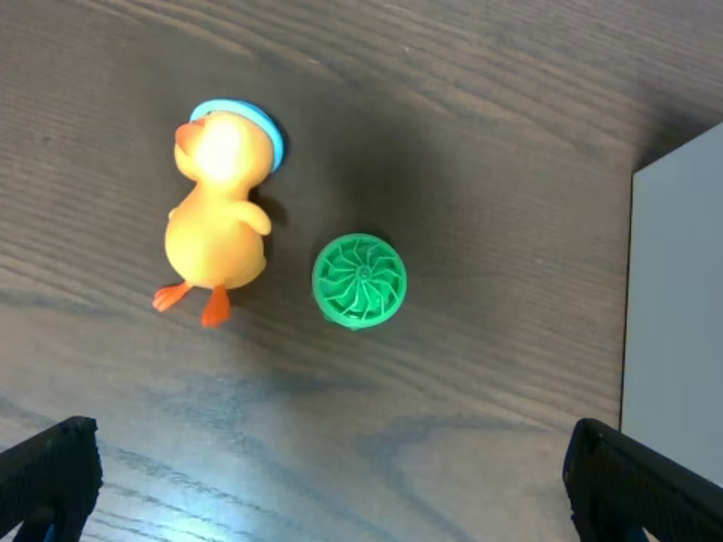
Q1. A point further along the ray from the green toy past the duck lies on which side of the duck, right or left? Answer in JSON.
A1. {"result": "left"}

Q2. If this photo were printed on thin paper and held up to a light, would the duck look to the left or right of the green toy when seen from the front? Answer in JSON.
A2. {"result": "left"}

